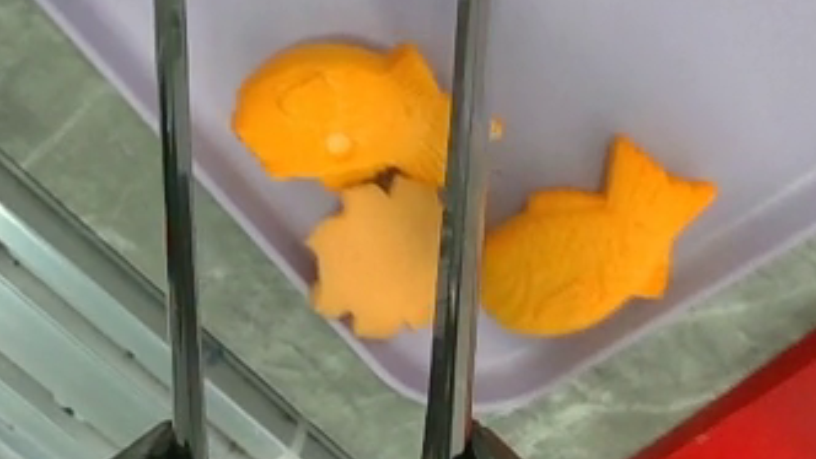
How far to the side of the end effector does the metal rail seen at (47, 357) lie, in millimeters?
left 88

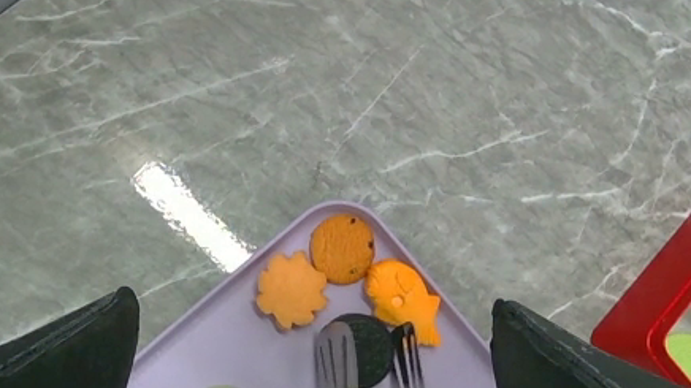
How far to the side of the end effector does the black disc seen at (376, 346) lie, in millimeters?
right 28

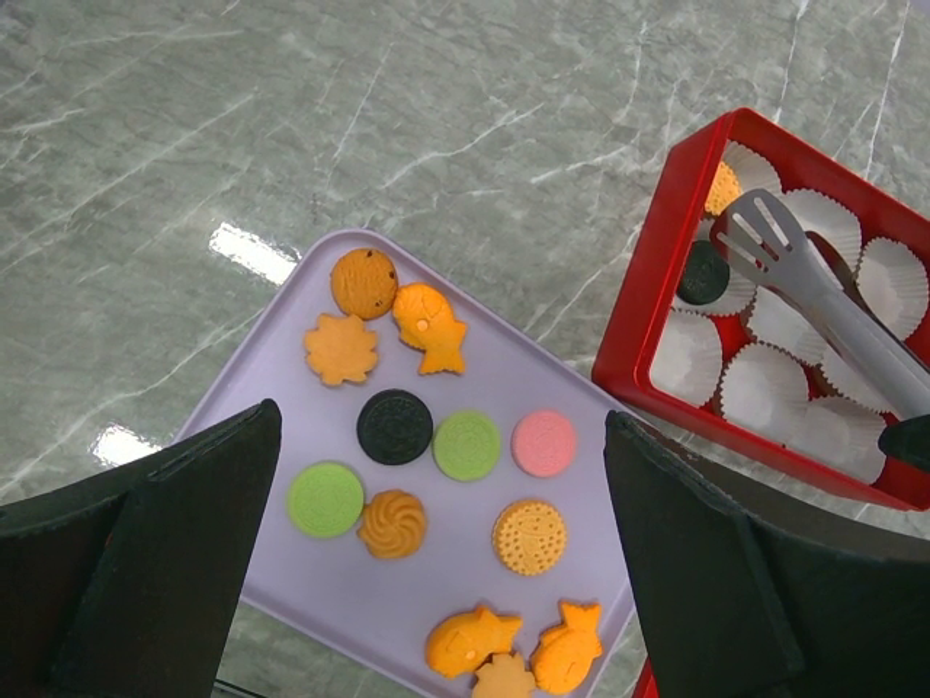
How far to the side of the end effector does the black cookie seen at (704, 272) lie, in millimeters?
right 174

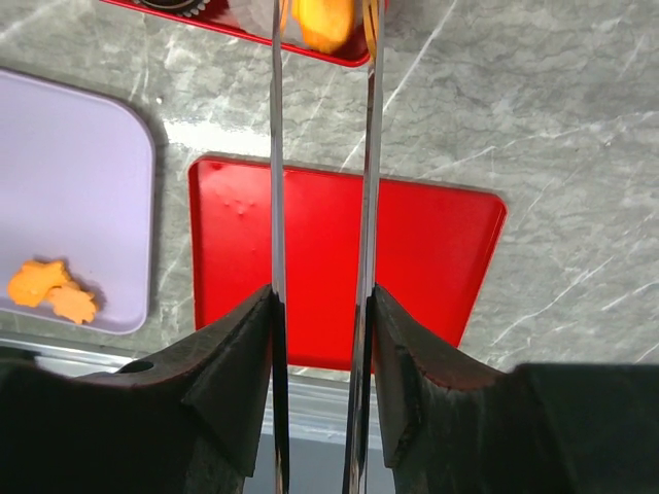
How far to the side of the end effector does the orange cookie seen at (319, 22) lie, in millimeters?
left 6

